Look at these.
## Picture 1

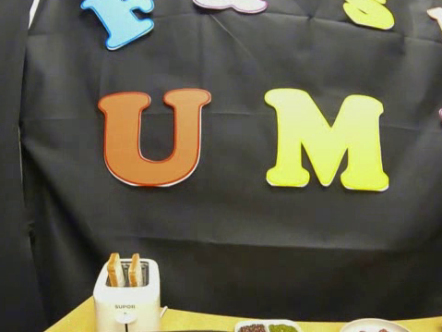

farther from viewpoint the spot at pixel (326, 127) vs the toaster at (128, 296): The spot at pixel (326, 127).
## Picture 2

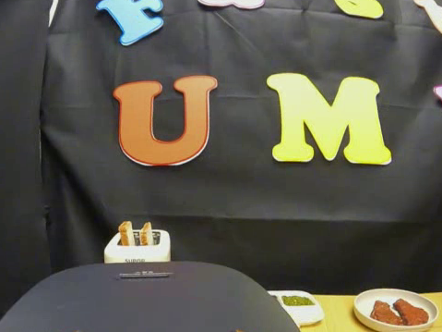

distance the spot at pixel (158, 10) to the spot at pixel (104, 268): 968 millimetres.
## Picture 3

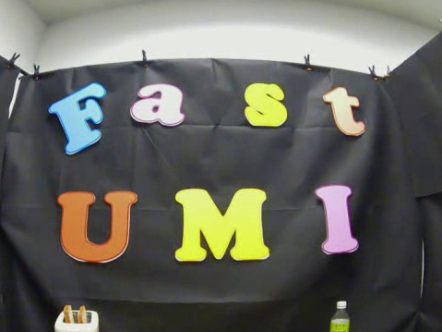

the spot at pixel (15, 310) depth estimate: 791 millimetres.
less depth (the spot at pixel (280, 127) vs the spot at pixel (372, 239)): The spot at pixel (372, 239).
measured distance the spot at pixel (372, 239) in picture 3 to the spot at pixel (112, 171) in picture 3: 1032 millimetres.
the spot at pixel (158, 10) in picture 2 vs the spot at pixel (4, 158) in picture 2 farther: The spot at pixel (158, 10) in picture 2.
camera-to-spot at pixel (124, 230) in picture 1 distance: 730 millimetres.
